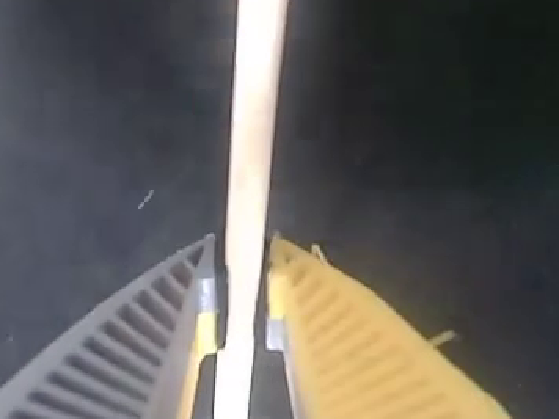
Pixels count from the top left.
Operator: What's the distance from my viewpoint to the single chopstick near (x=259, y=71) (inches)?
Robot: 5 in.
Operator: what's the real distance the surface at (x=226, y=127) to the surface at (x=176, y=325)
Use inches.
Robot: 2 in.
Operator: I'd like the distance from the camera to the surface at (x=374, y=54). Use inches.
Robot: 5 in.
Operator: please estimate depth for the surface at (x=514, y=355)
Use inches.
Robot: 7 in.
Operator: distance from the surface at (x=489, y=193) to the surface at (x=275, y=229) (inches)?
Robot: 2 in.
Operator: How much distance separates the camera from the surface at (x=176, y=325) (inches)?
Robot: 4 in.
Operator: What distance is the surface at (x=489, y=193) from the camera at (inches)?
Robot: 6 in.
Operator: So how far away from us is the surface at (x=233, y=65) in this picture (inches)?
Robot: 5 in.
